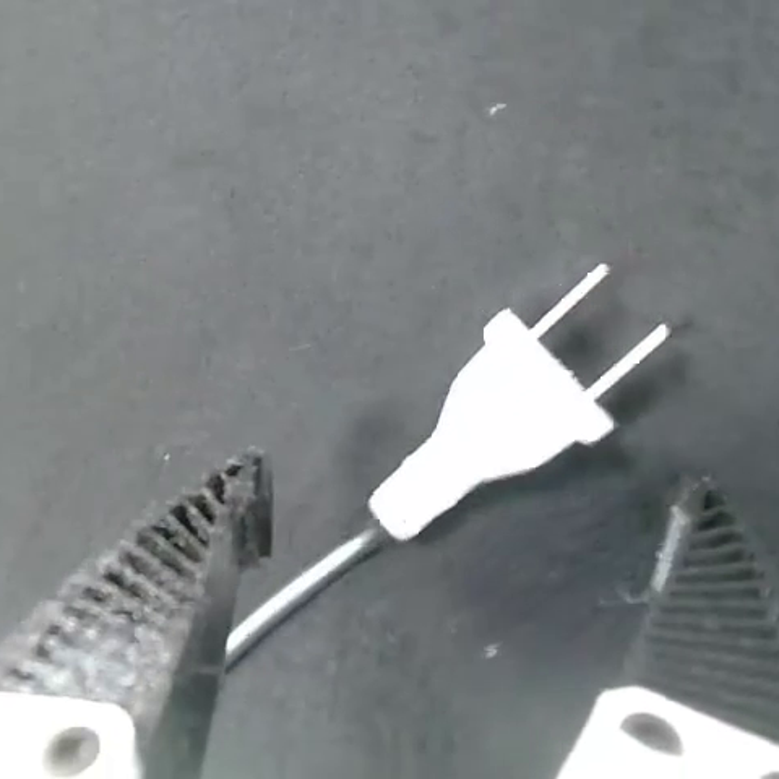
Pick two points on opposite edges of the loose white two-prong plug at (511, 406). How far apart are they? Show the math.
Actual span ≈ 2.1 cm
Edges: (480, 347), (541, 464)
Apparent span = √((541 − 480)² + (464 − 347)²) = 132 px
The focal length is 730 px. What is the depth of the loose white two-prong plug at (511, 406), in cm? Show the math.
Depth = focal length × actual span / apparent span = 730 × 2.1 / 132 = 11.6 cm
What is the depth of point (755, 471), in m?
0.112
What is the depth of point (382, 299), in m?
0.136
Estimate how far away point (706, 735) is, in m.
0.071
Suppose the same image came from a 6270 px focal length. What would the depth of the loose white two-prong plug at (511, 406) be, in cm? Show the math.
Depth = focal length × actual span / apparent span = 6270 × 2.1 / 132 = 99.8 cm
